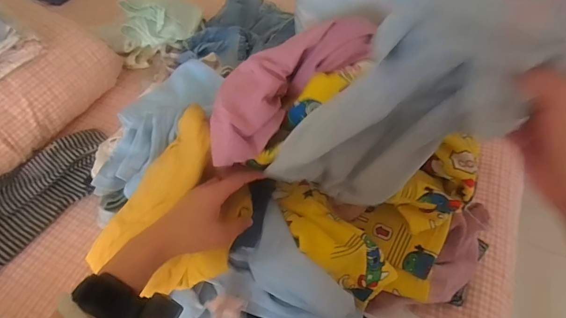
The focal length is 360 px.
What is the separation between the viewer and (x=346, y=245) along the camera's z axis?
1.374 ft

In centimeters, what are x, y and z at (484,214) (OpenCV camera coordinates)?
(28.0, 7.8, 50.6)

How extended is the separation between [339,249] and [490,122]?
0.220m

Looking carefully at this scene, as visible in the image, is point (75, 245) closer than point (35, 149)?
Yes

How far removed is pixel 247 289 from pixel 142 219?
0.165 metres

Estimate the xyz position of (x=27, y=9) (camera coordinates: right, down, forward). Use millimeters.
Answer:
(-521, -305, 745)

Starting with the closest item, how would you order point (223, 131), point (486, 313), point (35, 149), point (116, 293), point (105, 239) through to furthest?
1. point (116, 293)
2. point (223, 131)
3. point (105, 239)
4. point (486, 313)
5. point (35, 149)

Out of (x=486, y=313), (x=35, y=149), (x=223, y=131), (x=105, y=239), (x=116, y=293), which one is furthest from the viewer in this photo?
(x=35, y=149)

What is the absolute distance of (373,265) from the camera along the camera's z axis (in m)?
0.434

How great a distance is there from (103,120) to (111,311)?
56.6 cm

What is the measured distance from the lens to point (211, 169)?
1.413ft

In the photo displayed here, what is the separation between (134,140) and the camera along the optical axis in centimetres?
47.9

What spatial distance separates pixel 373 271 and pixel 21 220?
0.594m

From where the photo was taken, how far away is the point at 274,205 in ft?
1.545

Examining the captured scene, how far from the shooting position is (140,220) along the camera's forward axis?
18.46 inches

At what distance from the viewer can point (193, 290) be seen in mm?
492

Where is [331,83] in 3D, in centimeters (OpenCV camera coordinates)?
(5.2, -8.1, 39.1)

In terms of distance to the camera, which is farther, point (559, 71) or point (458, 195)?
point (458, 195)

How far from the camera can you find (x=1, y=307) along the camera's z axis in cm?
54.9

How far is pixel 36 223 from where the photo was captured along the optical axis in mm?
629

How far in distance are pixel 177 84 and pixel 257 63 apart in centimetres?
24.6

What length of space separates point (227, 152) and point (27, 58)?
0.533m

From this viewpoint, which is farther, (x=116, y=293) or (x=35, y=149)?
(x=35, y=149)
